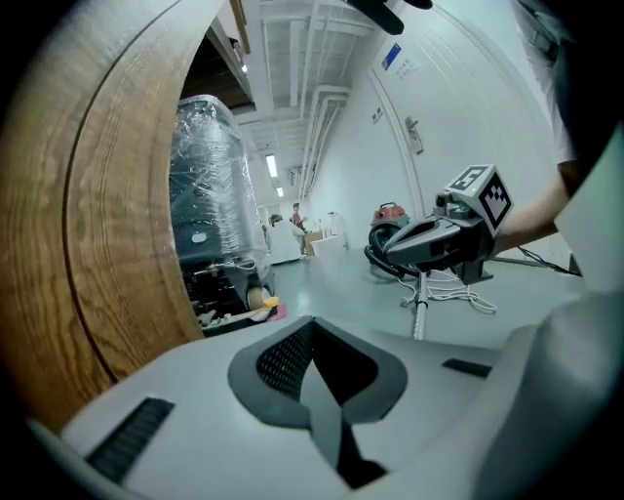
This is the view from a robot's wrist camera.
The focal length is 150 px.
Tell me how far it is between the spot at <354, 199> and the spot at <297, 144>.
Options: 4.5 metres | 9.3 metres | 2.2 metres
2.2 metres
Tell me how far it is between the spot at <343, 136> and the spot at <365, 302>.
Options: 2.6 metres | 11.1 metres | 5.4 metres
2.6 metres
Tell me how far it is between the spot at <430, 322> and the spot at <194, 187>.
Options: 6.6 metres | 1.8 metres | 0.9 metres | 3.4 metres
0.9 metres
depth check: the spot at <297, 144> vs the spot at <365, 302>, which is farther
Options: the spot at <297, 144> | the spot at <365, 302>
the spot at <297, 144>
Please report the distance between the lens and the spot at <430, 322>.
Options: 0.4 metres | 0.7 metres
0.4 metres
Which one is farther, camera-wise: the spot at <194, 187> or the spot at <354, 199>?
Options: the spot at <354, 199> | the spot at <194, 187>
the spot at <354, 199>
